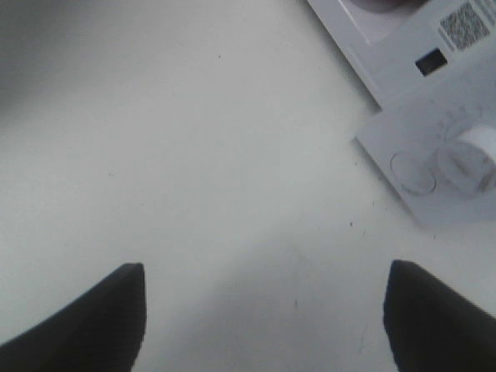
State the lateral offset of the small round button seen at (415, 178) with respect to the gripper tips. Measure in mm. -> Close to 108 millimeters right.
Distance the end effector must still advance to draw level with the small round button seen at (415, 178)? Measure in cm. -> Approximately 17.2 centimeters.
